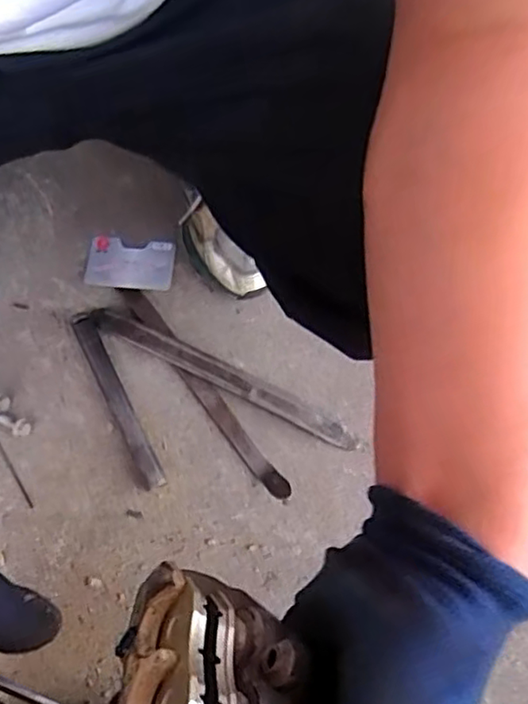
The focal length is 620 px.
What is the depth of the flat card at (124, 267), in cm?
65.8
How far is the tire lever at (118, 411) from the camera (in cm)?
61.4
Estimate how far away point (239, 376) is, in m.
0.596
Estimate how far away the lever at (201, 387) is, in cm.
61.3
